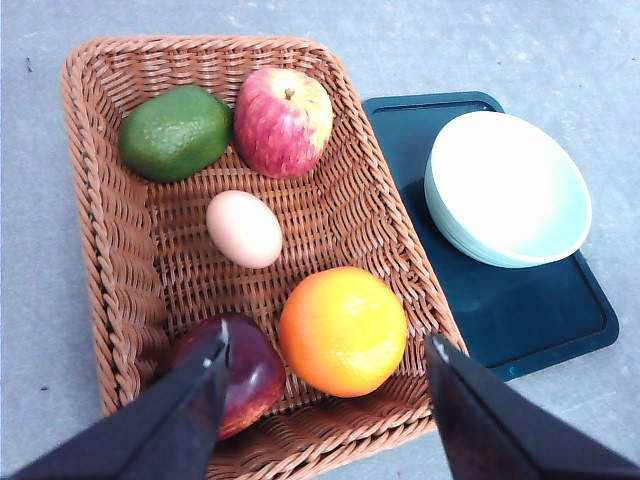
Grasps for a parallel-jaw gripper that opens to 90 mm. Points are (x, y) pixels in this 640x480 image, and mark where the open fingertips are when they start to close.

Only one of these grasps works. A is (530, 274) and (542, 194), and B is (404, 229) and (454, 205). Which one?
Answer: B

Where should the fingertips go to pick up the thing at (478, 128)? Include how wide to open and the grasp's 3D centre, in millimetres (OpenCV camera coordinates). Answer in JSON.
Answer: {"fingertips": [[488, 208], [572, 262]], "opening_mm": 83, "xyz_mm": [167, -3, 385]}

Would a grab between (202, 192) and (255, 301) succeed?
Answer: Yes

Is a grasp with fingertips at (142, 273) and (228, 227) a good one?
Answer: No

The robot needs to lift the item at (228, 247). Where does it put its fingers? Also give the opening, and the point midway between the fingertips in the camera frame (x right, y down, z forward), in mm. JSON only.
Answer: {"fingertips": [[197, 263], [281, 218]], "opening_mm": 68, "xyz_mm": [-63, 0, 316]}

